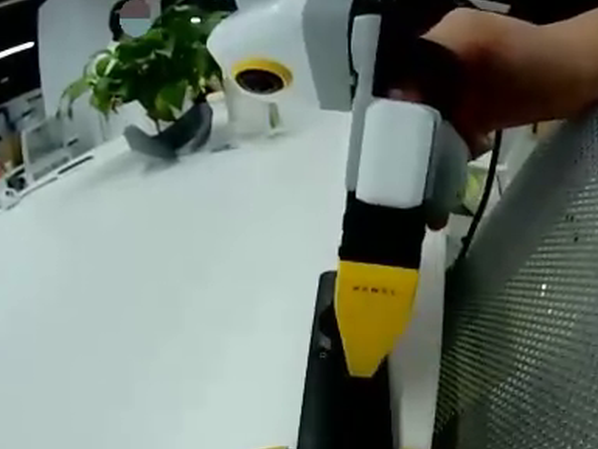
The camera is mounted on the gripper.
Question: Between pixel [241, 302] and the leafy potted plant seen at [162, 67], how much farther out is the latter, in mm?
Answer: 323 mm

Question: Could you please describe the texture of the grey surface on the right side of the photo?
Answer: A fine mesh texture

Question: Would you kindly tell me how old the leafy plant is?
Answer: I'm afraid I can't tell the plant's age from this photo.

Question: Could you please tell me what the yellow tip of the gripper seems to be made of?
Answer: Plastic, by the look of it

Question: Note to self: check how much farther the smooth white worktop seen at [98, 337] is from the camera than the spot seen at [344, 423]. Give it in mm.
Answer: 91 mm

